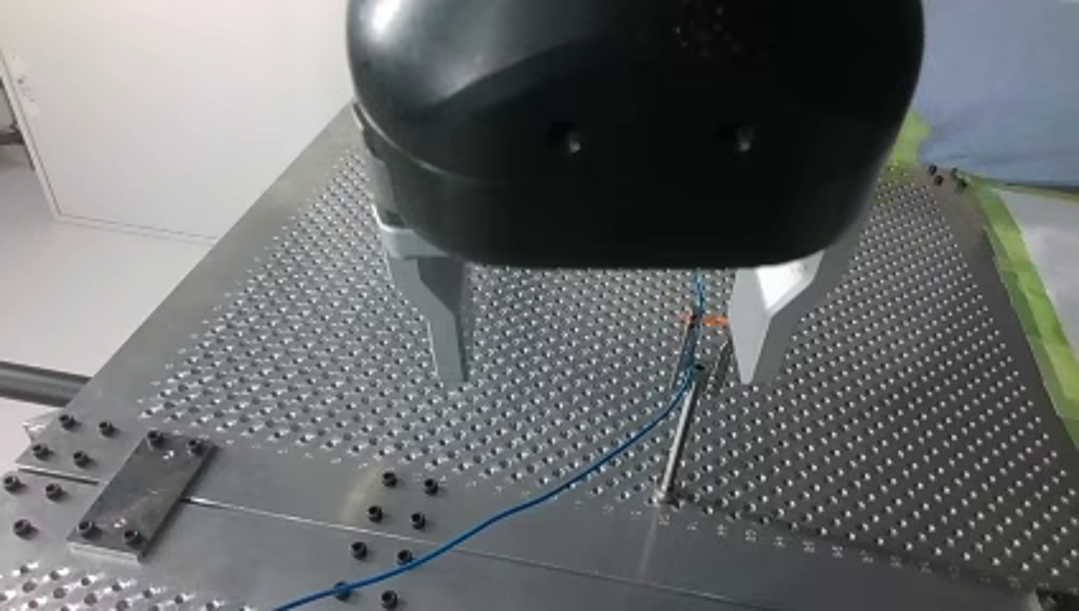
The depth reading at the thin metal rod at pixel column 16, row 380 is 640mm.
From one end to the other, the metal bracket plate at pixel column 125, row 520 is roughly 95mm.
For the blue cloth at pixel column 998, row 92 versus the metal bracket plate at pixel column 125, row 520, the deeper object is the blue cloth.
